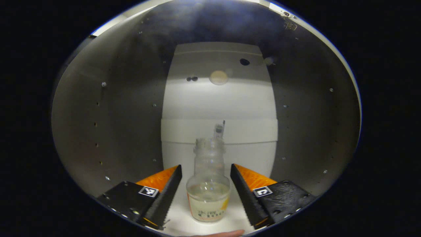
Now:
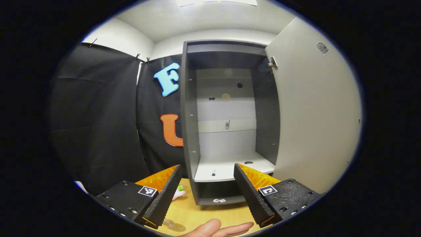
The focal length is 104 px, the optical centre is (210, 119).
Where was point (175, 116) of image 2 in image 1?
hidden
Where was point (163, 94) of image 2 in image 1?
hidden
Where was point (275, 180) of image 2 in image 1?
on the gripper
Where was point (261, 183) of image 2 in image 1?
on the gripper
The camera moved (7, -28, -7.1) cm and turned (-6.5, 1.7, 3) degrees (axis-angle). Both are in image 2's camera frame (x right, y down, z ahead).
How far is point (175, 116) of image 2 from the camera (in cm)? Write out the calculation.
In image 1: hidden, so can't triangulate
Depth by eye ~ 83.0 cm
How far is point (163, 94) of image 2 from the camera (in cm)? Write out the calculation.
In image 1: hidden, so can't triangulate
Depth by eye ~ 84.3 cm
